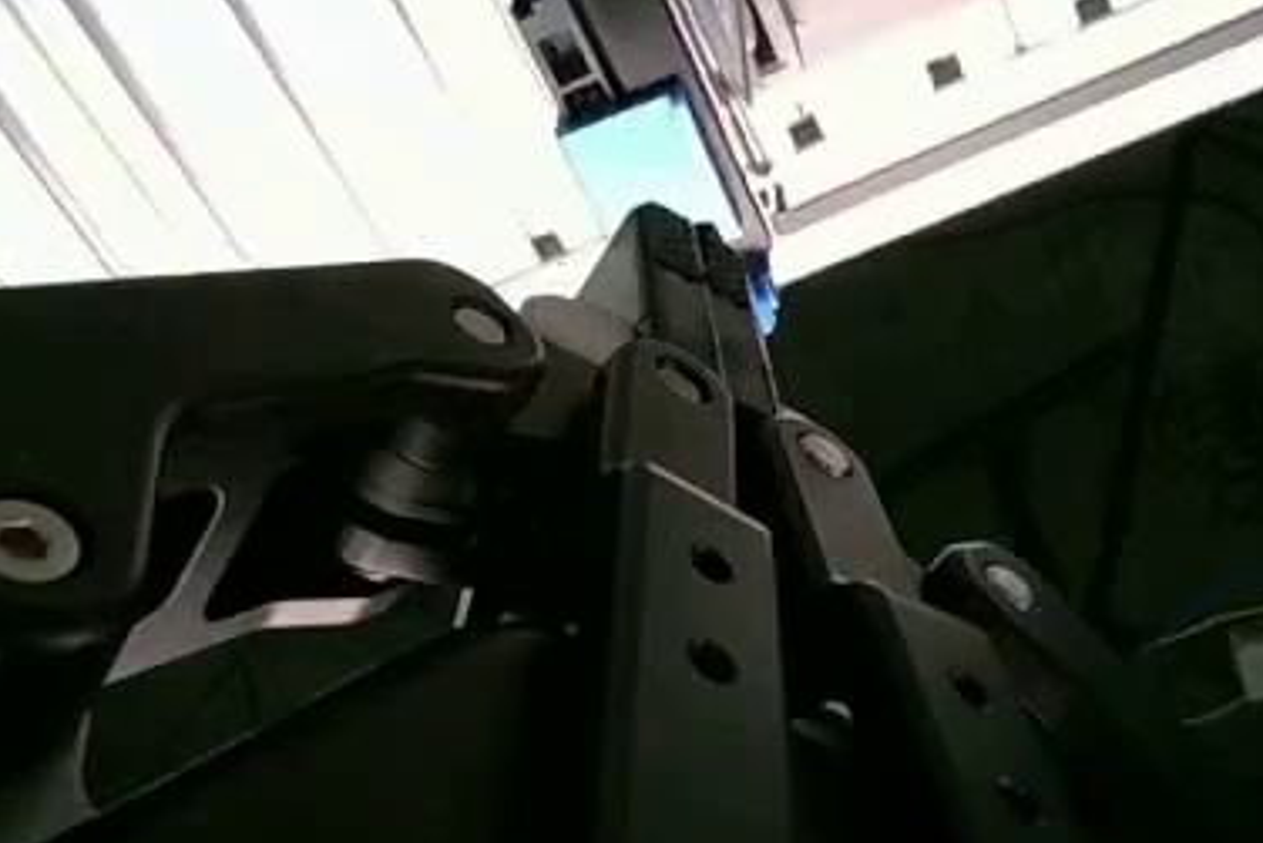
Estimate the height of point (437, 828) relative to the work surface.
11.7 inches.

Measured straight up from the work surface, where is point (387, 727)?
11.5 inches.

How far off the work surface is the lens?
13.7 inches.

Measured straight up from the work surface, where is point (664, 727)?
11.5 inches.

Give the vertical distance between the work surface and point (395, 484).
10.2 inches.

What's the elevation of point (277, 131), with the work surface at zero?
0.0 inches.

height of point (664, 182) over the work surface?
6.2 inches.

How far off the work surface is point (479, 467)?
10.0 inches.

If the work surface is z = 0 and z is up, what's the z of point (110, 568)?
11.5 inches.

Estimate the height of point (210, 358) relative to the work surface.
10.6 inches.

